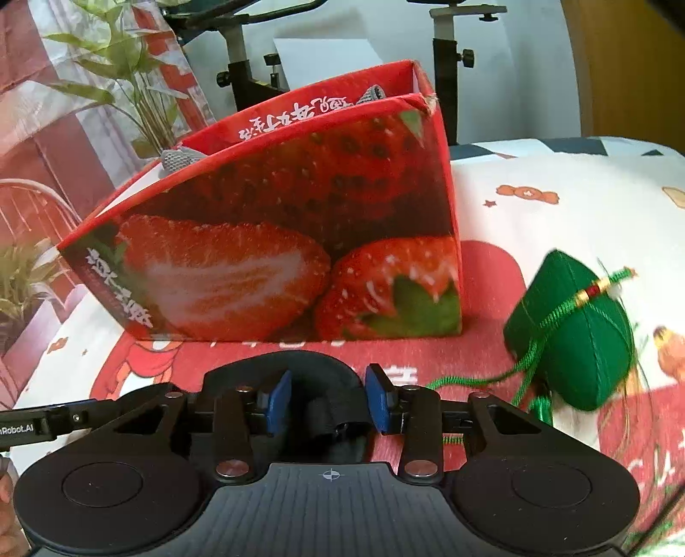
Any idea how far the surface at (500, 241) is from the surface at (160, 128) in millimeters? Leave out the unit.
756

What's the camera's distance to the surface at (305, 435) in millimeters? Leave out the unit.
136

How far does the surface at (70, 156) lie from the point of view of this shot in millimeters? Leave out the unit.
418

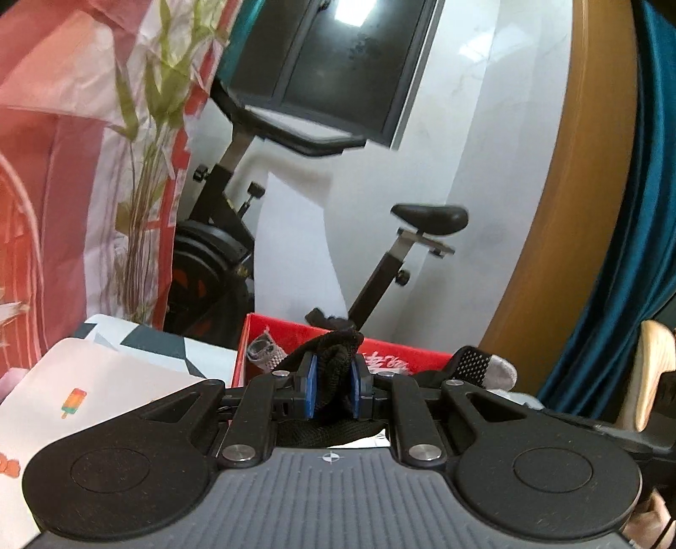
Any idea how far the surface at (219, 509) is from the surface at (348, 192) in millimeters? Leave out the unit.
1199

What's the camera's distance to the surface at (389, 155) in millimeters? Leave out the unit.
1143

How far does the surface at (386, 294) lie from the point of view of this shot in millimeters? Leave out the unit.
1352

